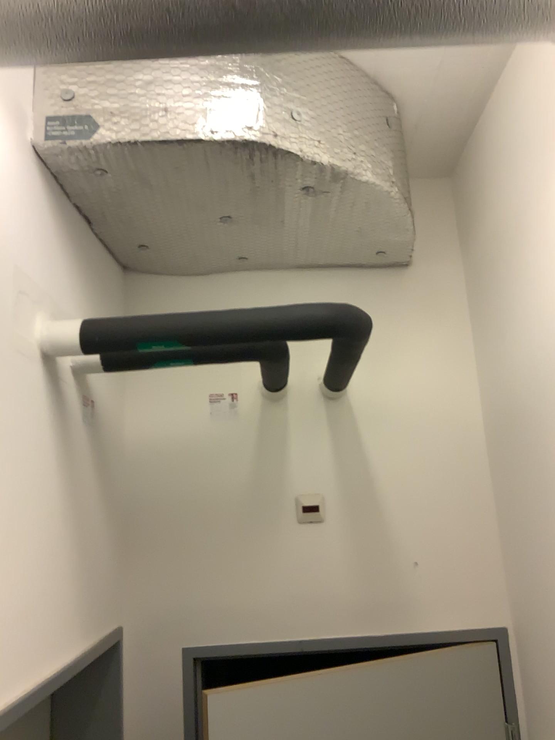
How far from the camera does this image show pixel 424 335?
2.14m

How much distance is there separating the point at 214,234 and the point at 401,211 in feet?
1.91

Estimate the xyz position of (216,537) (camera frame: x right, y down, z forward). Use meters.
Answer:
(-0.19, 0.56, 1.97)

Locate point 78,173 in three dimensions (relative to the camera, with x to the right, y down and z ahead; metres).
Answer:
(-0.48, -0.46, 1.50)

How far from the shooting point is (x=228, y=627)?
75.2 inches

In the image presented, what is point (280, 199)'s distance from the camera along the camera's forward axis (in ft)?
5.50

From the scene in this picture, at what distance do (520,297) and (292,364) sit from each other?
74 cm

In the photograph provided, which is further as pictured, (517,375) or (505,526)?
(505,526)

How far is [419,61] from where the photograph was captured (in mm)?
1698

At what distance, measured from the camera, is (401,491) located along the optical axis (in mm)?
2020

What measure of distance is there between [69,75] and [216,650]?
160 cm

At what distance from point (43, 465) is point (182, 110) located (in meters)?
0.85

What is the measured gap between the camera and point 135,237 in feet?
6.09

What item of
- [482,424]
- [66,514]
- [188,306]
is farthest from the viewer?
[188,306]

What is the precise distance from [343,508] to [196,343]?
852 millimetres

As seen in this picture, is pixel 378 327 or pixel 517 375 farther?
pixel 378 327

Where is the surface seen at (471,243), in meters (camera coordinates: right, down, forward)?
(0.65, -0.40, 2.07)

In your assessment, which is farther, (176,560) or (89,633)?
(176,560)

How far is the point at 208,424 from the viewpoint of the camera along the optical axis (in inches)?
80.7

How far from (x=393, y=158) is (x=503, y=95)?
0.33m

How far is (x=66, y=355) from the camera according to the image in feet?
4.82

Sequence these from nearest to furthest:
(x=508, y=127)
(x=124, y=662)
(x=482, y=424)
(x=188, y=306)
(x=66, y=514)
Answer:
(x=66, y=514) → (x=508, y=127) → (x=124, y=662) → (x=482, y=424) → (x=188, y=306)

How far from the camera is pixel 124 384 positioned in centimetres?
199
